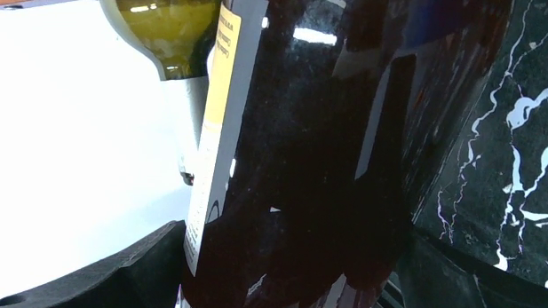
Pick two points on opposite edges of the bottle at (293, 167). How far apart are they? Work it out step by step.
Actual size ≈ 6.6 cm
Edge pixels: (199, 153), (429, 189)
Size in pixels = √((429 − 199)² + (189 − 153)²) = 233 px
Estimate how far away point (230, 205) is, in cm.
9.9
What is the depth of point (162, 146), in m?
0.56
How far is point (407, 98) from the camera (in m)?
0.09
